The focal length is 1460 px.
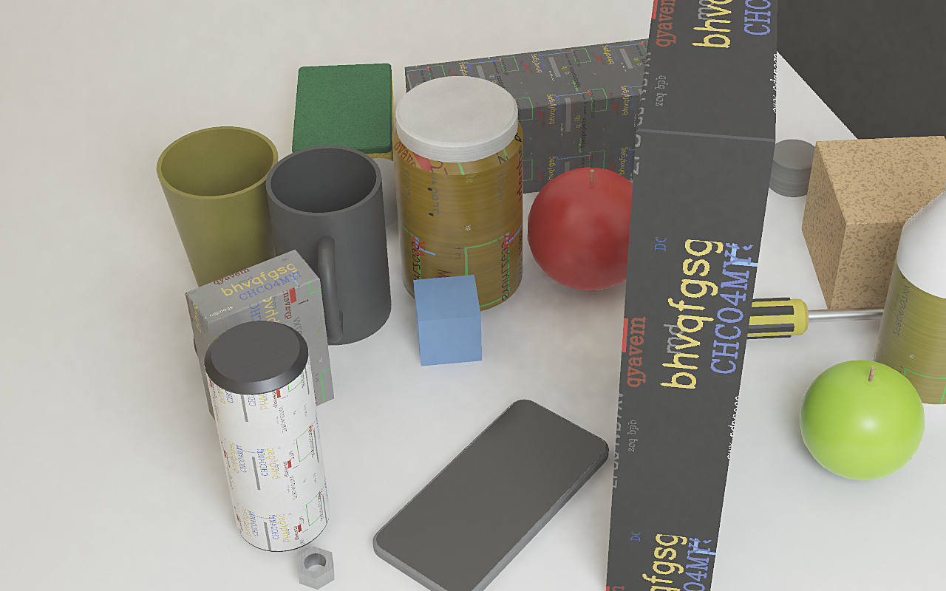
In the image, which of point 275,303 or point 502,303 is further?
point 502,303

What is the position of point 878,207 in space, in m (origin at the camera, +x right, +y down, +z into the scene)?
(0.252, -0.054, 0.910)

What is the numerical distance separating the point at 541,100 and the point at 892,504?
36.3cm

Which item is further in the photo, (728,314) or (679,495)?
(679,495)

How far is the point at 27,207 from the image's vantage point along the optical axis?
1.052m

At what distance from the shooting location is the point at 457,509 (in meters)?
0.826

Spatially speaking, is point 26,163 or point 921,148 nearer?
point 921,148

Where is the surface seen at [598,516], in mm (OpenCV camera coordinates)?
(71, 125, 831)

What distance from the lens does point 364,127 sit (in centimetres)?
105.6

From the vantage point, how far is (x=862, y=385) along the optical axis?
814mm

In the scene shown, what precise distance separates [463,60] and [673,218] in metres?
0.465

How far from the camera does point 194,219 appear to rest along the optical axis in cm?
91.5

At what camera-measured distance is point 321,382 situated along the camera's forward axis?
2.914 feet

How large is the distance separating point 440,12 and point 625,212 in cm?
38.3

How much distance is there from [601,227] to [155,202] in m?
0.337

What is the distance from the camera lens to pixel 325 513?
0.819 meters

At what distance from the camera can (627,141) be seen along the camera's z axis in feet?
3.400
